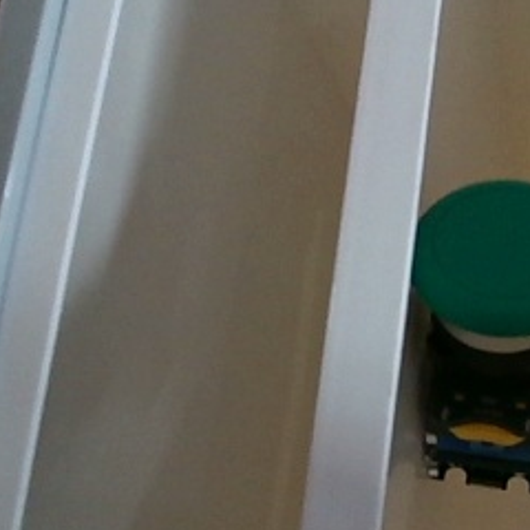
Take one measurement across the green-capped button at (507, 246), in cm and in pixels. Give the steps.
True size ≈ 3.0 cm
Edge pixels: (507, 182), (507, 334)
Apparent size = 334 - 182 = 152 px
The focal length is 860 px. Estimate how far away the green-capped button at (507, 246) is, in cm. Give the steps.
Distance from the camera = focal length · true size / apparent size = 860 · 3.0 / 152 = 17.0 cm
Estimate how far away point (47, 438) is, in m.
0.153
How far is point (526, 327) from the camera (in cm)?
16.0
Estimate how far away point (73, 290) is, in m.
0.159
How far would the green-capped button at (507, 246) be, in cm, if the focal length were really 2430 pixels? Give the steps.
Distance from the camera = focal length · true size / apparent size = 2430 · 3.0 / 152 = 48.0 cm
